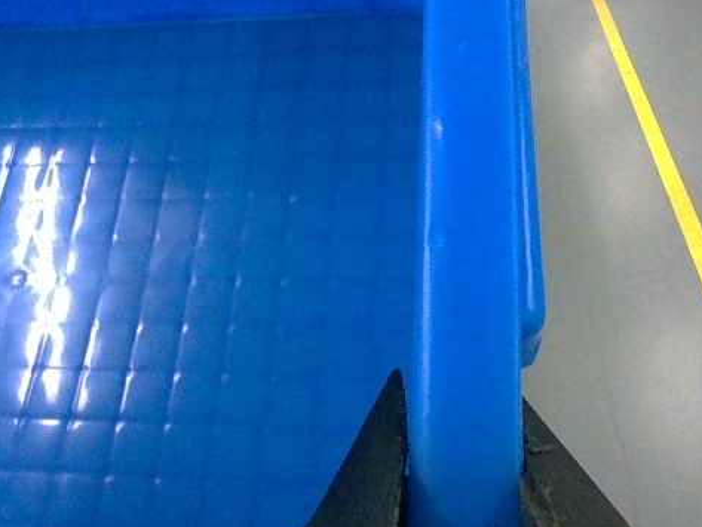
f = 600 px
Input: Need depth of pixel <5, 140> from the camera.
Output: approximately 31.4 centimeters
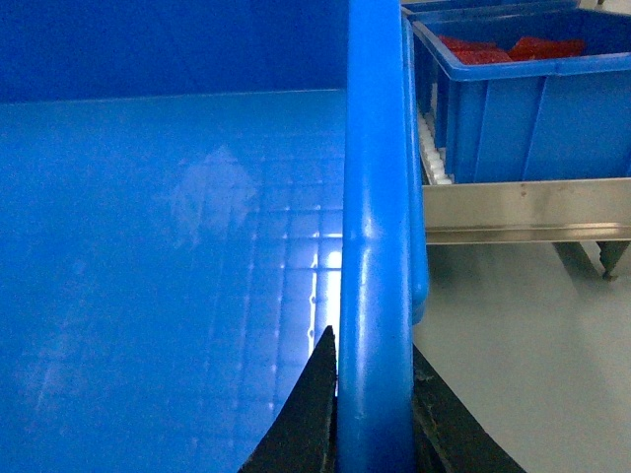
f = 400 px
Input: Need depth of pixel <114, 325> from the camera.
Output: approximately 25.6 centimeters
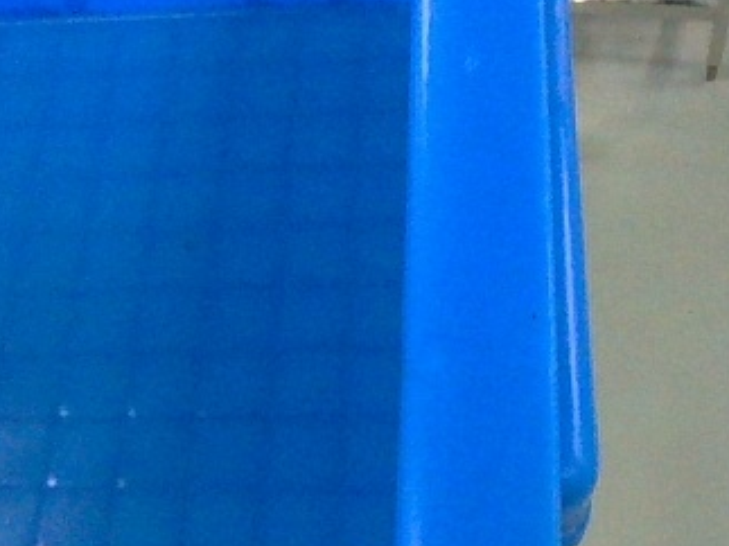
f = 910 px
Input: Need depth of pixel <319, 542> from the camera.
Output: approximately 24.0 centimeters
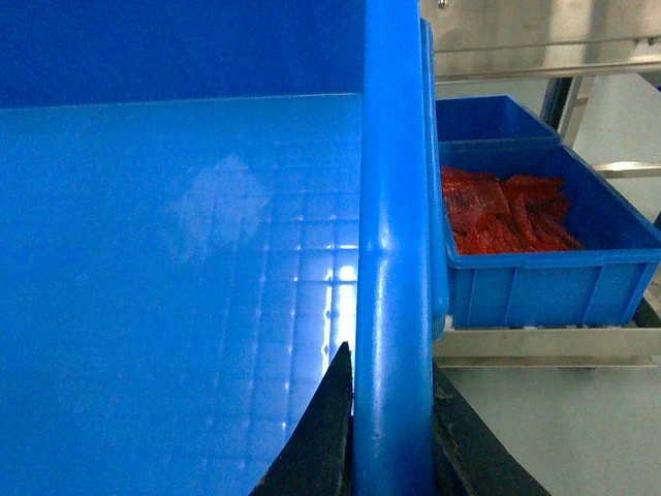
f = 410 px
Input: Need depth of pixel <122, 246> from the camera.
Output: approximately 28.3 centimeters
